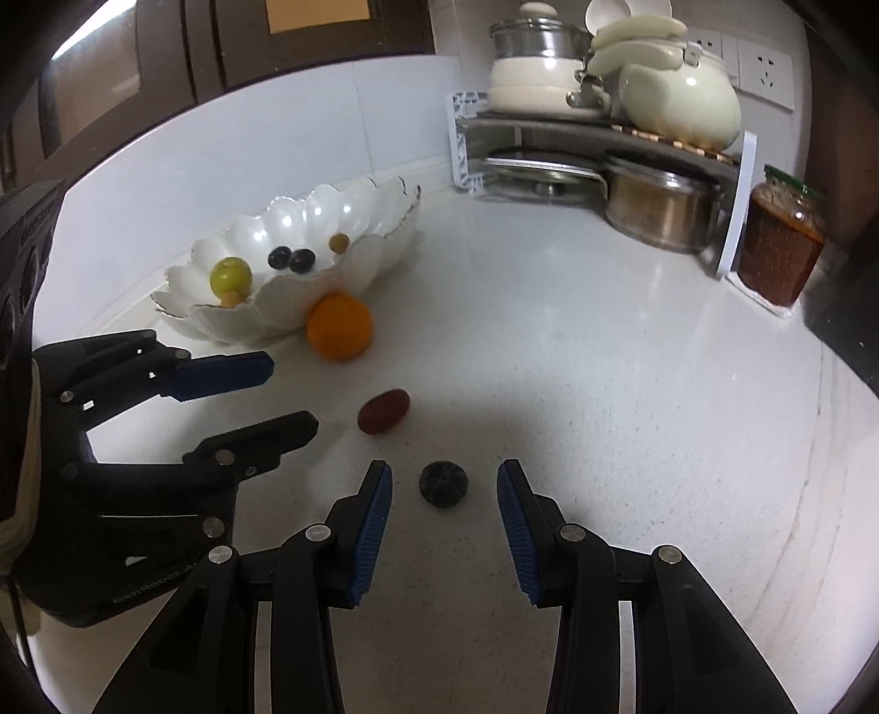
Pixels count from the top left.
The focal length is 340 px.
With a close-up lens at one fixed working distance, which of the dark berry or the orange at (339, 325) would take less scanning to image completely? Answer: The dark berry.
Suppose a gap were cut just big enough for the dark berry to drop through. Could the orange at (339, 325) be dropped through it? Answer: No.
